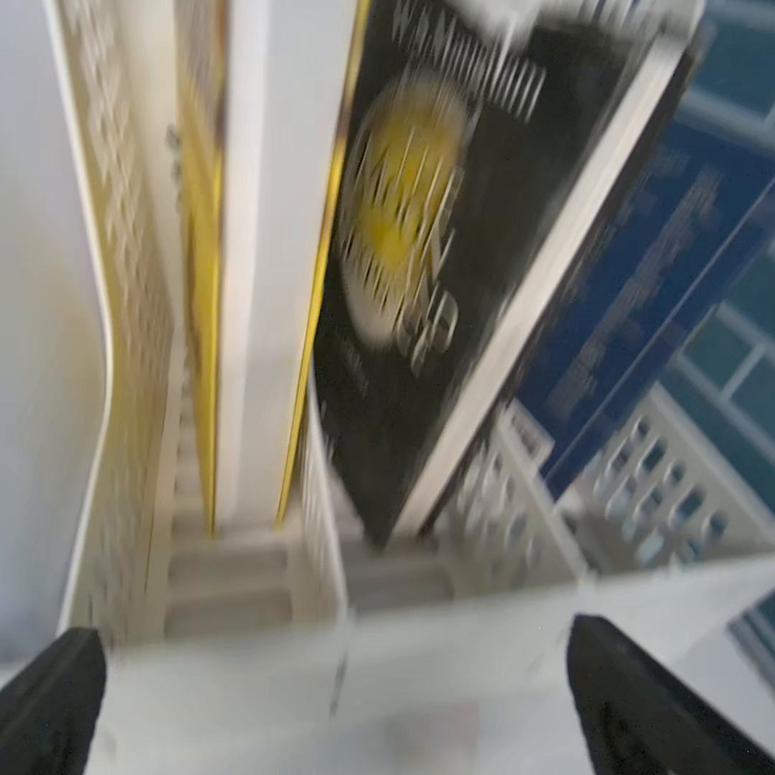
**Question:** would 4.3 centimeters of forward travel leave the gripper short of the white perforated book rack at (673, 492)
Write 1 for yes and 0 for no.
**Answer:** 1

**Question:** How far is the white perforated book rack at (673, 492) laterally from where the fingertips are? Report lengths in cm.
**Answer:** Right by 15.4 centimeters.

